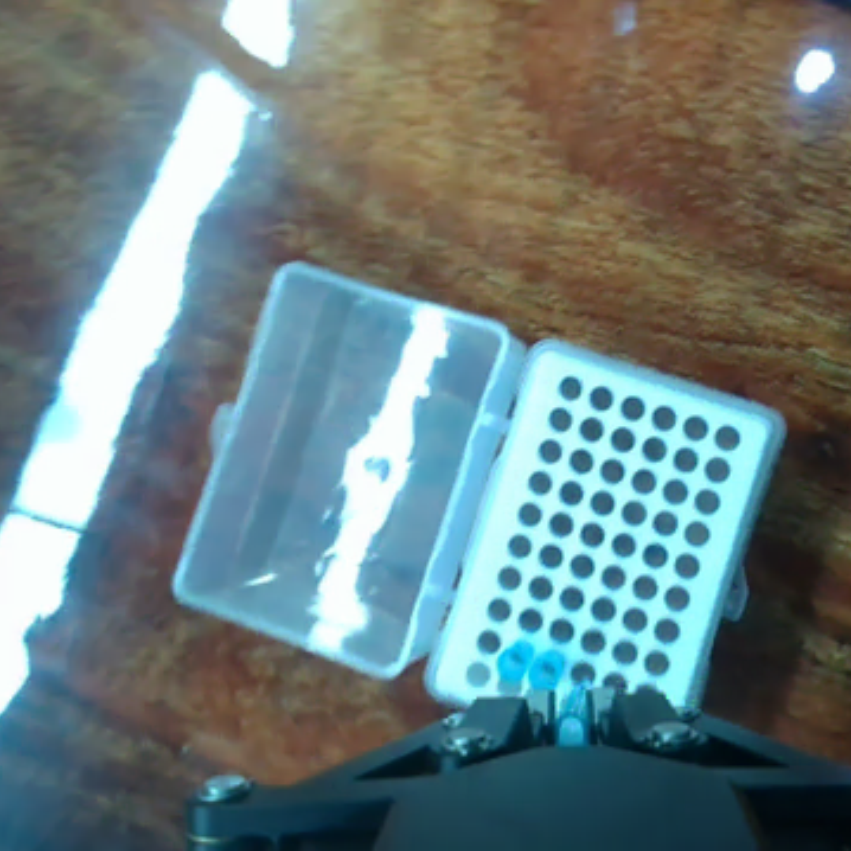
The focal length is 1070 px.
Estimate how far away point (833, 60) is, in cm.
39.6
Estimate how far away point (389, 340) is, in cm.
39.9
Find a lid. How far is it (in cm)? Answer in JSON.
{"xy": [368, 423], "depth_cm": 39.9}
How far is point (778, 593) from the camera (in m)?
0.391
